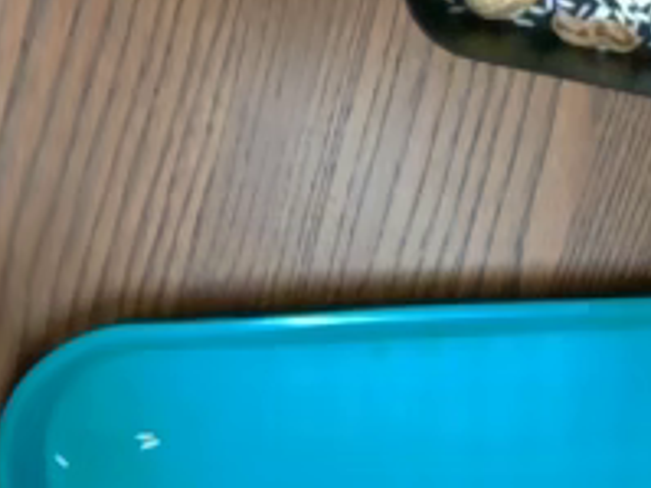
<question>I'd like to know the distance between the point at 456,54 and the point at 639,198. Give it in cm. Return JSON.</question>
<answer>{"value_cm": 8.4}</answer>
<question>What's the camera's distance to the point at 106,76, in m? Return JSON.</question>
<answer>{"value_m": 0.330}</answer>
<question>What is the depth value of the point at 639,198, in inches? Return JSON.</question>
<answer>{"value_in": 13.9}</answer>
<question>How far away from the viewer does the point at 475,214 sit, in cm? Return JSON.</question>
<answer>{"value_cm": 35.1}</answer>
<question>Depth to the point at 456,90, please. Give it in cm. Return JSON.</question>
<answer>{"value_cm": 33.8}</answer>
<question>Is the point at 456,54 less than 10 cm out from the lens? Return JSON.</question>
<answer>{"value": false}</answer>
